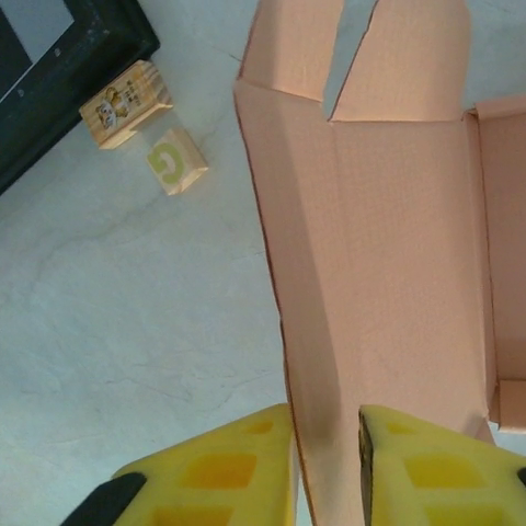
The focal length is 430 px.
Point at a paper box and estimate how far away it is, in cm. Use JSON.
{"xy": [473, 263], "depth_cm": 20.5}
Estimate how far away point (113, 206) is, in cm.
31.0
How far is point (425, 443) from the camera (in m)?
0.072
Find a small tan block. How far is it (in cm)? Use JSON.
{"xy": [176, 161], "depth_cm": 26.4}
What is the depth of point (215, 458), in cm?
7.0
